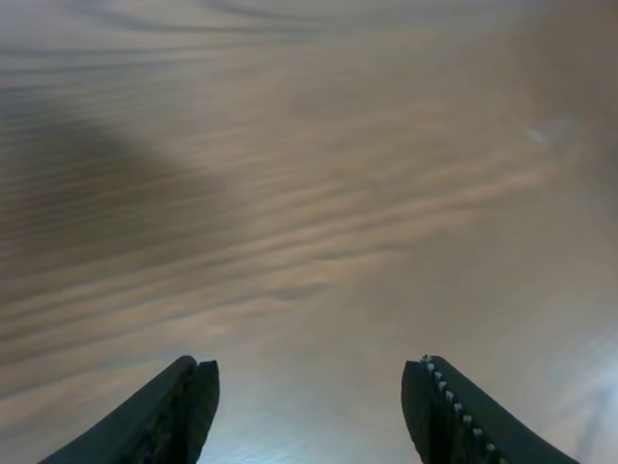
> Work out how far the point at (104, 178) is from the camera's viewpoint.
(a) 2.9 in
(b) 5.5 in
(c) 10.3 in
(c) 10.3 in
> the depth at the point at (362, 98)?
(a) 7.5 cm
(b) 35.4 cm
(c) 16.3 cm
(b) 35.4 cm
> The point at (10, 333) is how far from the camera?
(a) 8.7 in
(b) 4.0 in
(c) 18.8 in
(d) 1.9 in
(a) 8.7 in
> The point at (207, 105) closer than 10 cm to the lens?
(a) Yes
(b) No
(b) No
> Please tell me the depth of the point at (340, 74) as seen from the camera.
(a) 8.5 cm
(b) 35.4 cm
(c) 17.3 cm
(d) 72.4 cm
(b) 35.4 cm
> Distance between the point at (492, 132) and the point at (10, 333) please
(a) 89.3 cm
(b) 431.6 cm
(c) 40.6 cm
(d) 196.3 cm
(c) 40.6 cm
